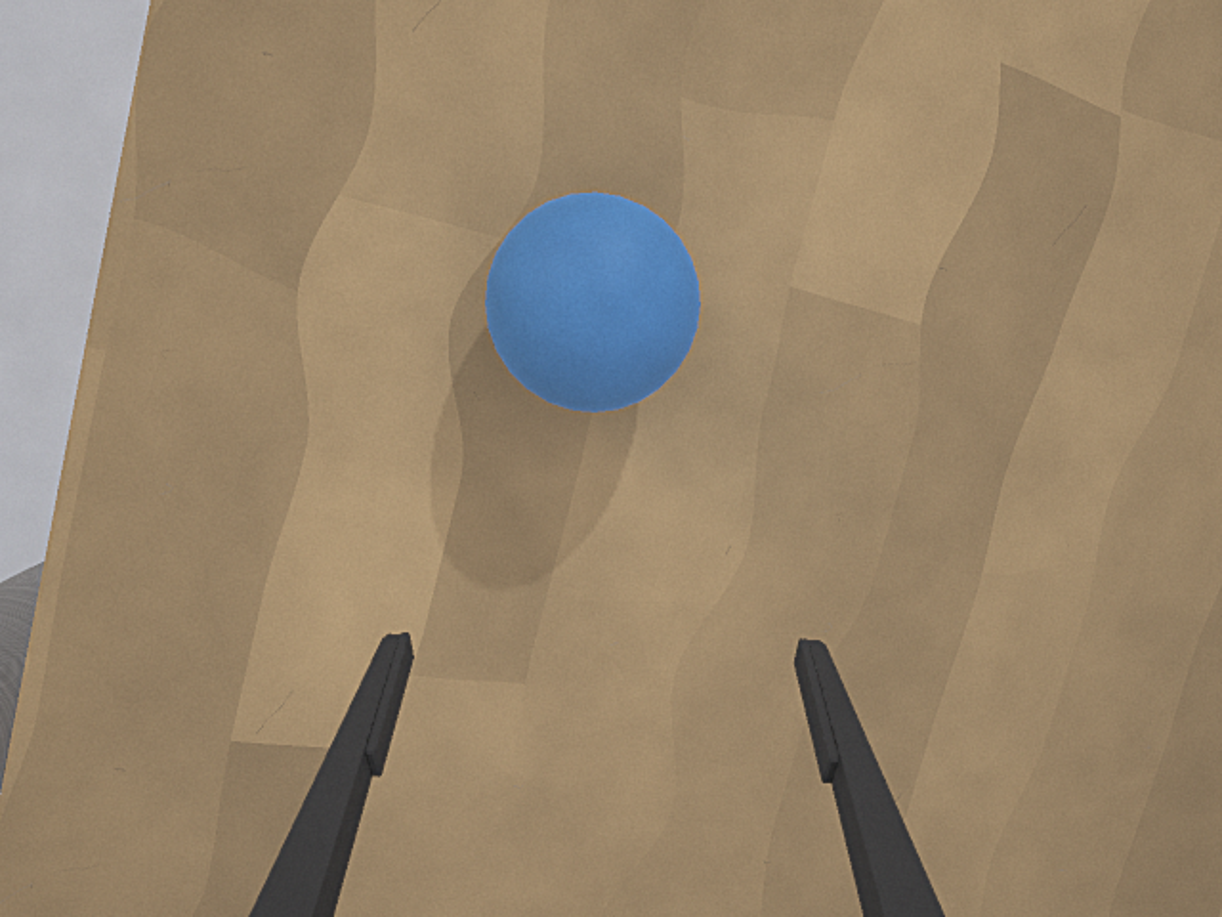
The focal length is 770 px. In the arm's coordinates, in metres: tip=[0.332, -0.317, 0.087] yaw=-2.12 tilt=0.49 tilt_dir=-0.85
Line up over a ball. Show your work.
Ball: pixel (592, 302)
Where the gripper would land: (534, 473)
Gap right in the image ~ 0.009 m
Gap up in the image ~ 0.049 m
Image right, in the arm's axes = (cos(yaw), sin(yaw)) = (cos(-2.12), sin(-2.12)) = (-0.522, -0.853)
Image up, in the arm's axes = (-sin(yaw), cos(yaw)) = (0.853, -0.522)
Move = gap right * image right + gap up * image up = 0.009 * (-0.522, -0.853) + 0.049 * (0.853, -0.522) = (0.037, -0.033) m
Goal = tip + move = (0.332, -0.317) + (0.037, -0.033) = (0.369, -0.350) m
Length of the move = sqrt(0.037**2 + (-0.033)**2) = 0.050 m
Already lined up (within 0.02 m)? 0.050 >= 0.02, so no
